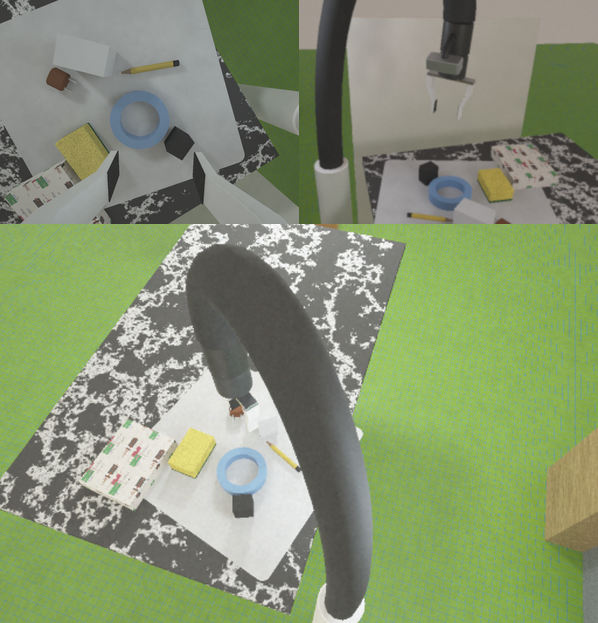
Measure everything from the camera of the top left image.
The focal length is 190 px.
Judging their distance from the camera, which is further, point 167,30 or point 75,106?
point 75,106

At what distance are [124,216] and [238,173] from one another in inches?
10.62

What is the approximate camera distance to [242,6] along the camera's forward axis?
1.065m

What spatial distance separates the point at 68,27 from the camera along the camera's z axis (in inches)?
13.26

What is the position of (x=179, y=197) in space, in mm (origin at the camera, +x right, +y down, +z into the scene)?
(68, 189, 416)

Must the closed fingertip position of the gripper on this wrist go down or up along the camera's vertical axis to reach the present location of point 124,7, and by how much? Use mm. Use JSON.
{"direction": "up", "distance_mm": 223}

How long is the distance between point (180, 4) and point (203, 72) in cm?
12.8

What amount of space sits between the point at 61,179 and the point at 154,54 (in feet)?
0.975

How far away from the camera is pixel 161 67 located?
0.345m

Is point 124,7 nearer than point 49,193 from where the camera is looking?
Yes

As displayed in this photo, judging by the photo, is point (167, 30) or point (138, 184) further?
point (138, 184)

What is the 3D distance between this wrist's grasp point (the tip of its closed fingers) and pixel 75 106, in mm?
279

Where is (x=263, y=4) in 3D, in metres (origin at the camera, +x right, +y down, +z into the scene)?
(0.648, -0.611, 1.066)

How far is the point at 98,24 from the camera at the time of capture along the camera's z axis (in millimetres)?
337

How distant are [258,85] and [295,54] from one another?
27.9cm

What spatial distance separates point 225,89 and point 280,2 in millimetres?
1085

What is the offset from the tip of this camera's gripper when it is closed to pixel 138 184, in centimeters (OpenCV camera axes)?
(-2.8, 11.9, 27.1)

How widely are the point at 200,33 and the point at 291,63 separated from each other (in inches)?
43.89

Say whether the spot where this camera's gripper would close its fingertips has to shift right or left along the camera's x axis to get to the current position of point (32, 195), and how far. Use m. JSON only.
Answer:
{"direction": "left", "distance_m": 0.234}

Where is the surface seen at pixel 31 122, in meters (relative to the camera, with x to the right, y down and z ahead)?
(-0.234, 0.022, 0.371)

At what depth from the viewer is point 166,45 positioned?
1.141 ft

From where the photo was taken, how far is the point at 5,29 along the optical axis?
33.4 cm

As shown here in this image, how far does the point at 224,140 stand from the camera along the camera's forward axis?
39.0 centimetres

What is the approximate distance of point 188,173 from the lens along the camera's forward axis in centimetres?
40.4

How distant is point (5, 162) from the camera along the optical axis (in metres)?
0.387
